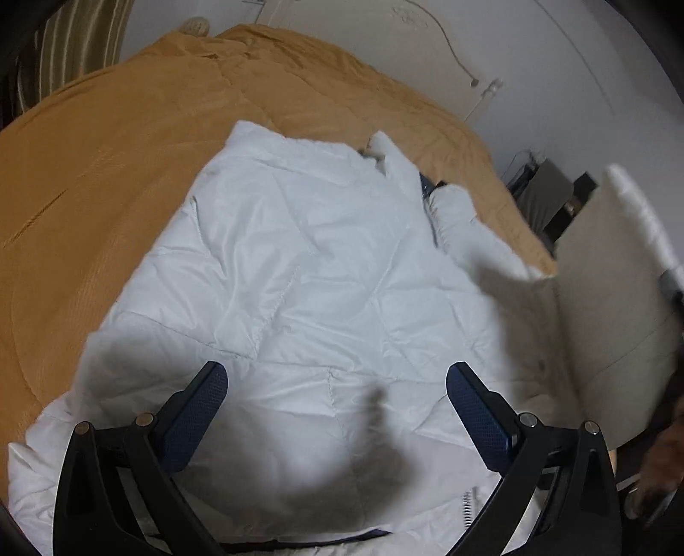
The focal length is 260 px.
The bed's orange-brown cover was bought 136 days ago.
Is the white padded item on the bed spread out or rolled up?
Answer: It is spread out across the bed.
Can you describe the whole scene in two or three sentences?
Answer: A white, padded garment is spread out on a bed with an orange-brown cover, and a pale headboard stands against the wall behind it. Two dark gripper fingers with blue pads reach in from the bottom of the view. On the right, a pale, blurry object is raised beside the bed, with some dark items in the background.
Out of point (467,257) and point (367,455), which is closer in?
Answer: point (367,455)
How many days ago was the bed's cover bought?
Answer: 136 days ago
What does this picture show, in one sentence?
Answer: It shows a gripper's view of a white quilted garment lying on a bed with an orange-brown cover.
